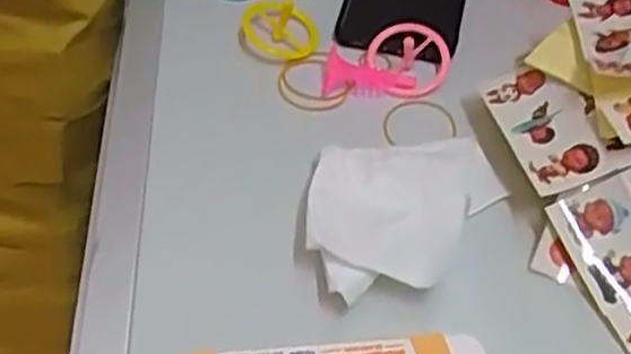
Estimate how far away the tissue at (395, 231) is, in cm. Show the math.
Opposite edges: (307, 196), (508, 195)
Real span ~ 10.4 cm
Span in the image = sqrt((508 - 307)**2 + (196 - 195)**2) = 201 px
Focal length ~ 810 px
Distance = focal length * real span / span in the image = 810 * 10.4 / 201 = 41.9 cm
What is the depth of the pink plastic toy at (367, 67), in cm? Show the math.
Opposite edges: (325, 60), (450, 62)
Real span ~ 7.6 cm
Span in the image = sqrt((450 - 325)**2 + (62 - 60)**2) = 125 px
Distance = focal length * real span / span in the image = 810 * 7.6 / 125 = 49.2 cm
